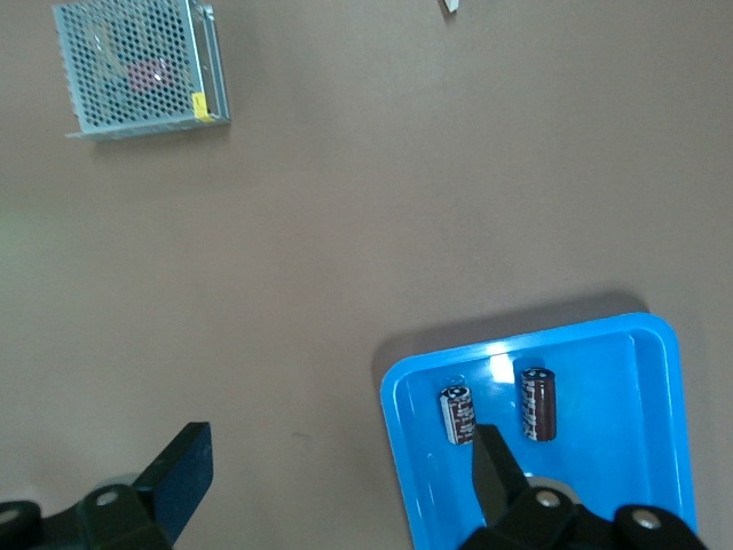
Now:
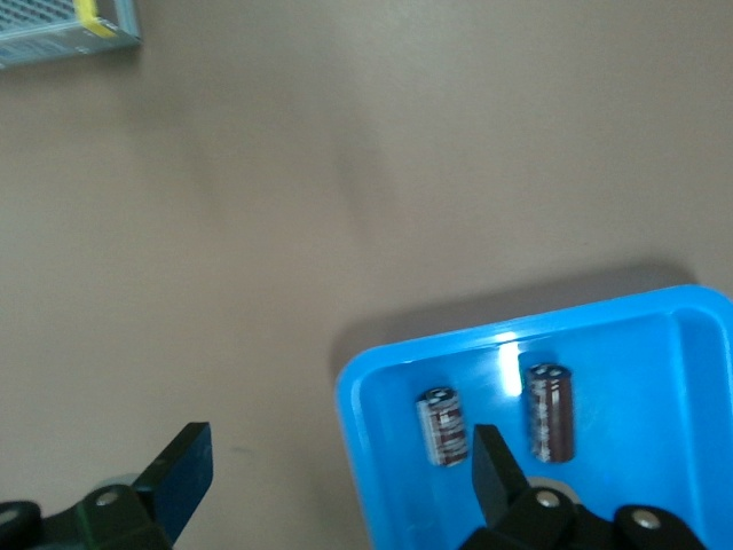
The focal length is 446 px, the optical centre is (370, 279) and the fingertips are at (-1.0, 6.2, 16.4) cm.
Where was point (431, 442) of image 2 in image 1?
[452, 426]
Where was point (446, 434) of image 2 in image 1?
[461, 421]
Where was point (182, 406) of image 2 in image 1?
[253, 401]
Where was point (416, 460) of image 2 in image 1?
[439, 440]
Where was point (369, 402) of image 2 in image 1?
[404, 397]
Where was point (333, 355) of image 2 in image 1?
[375, 361]
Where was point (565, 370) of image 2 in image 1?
[549, 373]
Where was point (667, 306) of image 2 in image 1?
[625, 327]
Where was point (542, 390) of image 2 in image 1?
[533, 388]
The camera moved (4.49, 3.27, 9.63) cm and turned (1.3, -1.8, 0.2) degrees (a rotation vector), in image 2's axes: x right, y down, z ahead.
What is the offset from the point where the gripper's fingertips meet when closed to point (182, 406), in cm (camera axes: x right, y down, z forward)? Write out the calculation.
Match in image 1: (253, 401)
Lens distortion: small
Without the rotation = (253, 401) rotated by (-1.3, 1.8, -0.2) degrees = (268, 411)
Disparity in x = 268 - 182 = 86 px
Pixels from centre = 268 - 370 = -102 px
Depth = (focal length * move right - pixels from centre * move ahead) / disparity = (446 * 4.49 - (-102) * 9.63) / 86 = (2002.54 - (-982.26)) / 86 = 2984.8 / 86 = 34.7 cm
Right of the camera = (x - centre x) * depth / focal length = (182 - 370) * 34.7 / 446 = -14.6 cm
Down from the camera = (y - centre y) * depth / focal length = (406 - 279) * 34.7 / 446 = 9.9 cm
From the fingertips = (right, down, depth) - fingertips = (-14.6, 9.9, 34.7) - (-1.0, 6.2, 16.4) = (-13.6, 3.7, 18.3) cm
Is that point where the fingertips would close? no
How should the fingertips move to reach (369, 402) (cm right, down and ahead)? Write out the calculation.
Match in image 1: (404, 397)
Lens distortion: small
Without the rotation = (404, 397) rotated by (-1.3, 1.8, -0.2) degrees = (419, 408)
Disparity in x = 419 - 369 = 50 px
Pixels from centre = 419 - 370 = 49 px
Depth = (focal length * move right - pixels from centre * move ahead) / disparity = (446 * 4.49 - 49 * 9.63) / 50 = (2002.54 - 471.87) / 50 = 1530.67 / 50 = 30.6 cm
Right of the camera = (x - centre x) * depth / focal length = (369 - 370) * 30.6 / 446 = -0.1 cm
Down from the camera = (y - centre y) * depth / focal length = (402 - 279) * 30.6 / 446 = 8.4 cm
From the fingertips = (right, down, depth) - fingertips = (-0.1, 8.4, 30.6) - (-1.0, 6.2, 16.4) = (0.9, 2.2, 14.2) cm
Is that point where the fingertips would close? no
